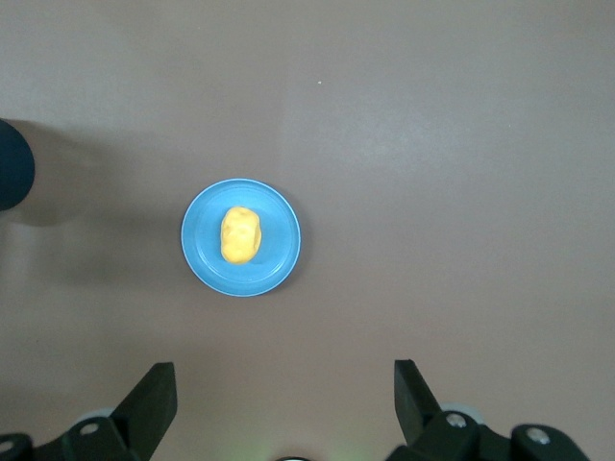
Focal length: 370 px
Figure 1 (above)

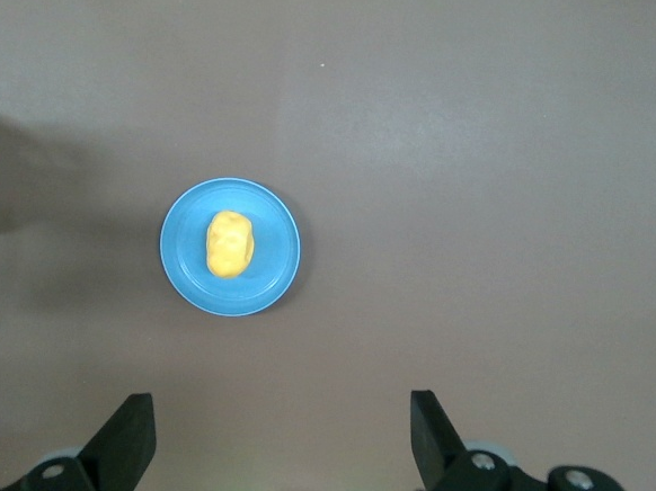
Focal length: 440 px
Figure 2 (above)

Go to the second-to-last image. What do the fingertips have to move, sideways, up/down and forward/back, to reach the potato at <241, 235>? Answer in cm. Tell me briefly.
9.3 centimetres to the left, 0.4 centimetres up and 42.9 centimetres forward in the hand's frame.
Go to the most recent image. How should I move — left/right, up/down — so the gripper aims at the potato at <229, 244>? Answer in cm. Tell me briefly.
9.6 centimetres to the left and 0.6 centimetres up, roughly.
